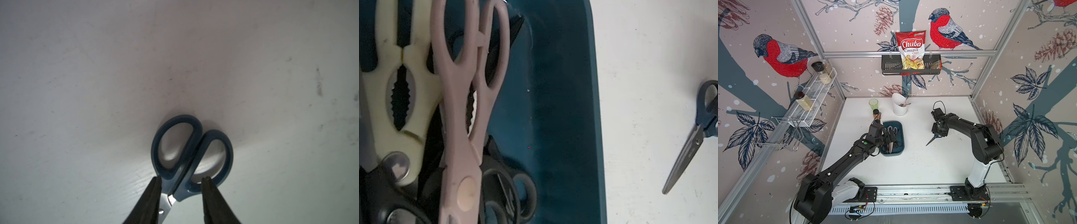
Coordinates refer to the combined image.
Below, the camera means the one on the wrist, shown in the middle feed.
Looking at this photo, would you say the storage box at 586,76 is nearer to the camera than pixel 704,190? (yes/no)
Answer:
yes
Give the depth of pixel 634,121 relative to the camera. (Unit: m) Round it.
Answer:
0.31 m
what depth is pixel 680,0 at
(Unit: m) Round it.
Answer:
0.38 m
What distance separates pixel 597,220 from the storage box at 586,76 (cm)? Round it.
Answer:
8 cm
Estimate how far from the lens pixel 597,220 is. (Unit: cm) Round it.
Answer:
19 cm
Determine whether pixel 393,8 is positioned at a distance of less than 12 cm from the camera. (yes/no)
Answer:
no
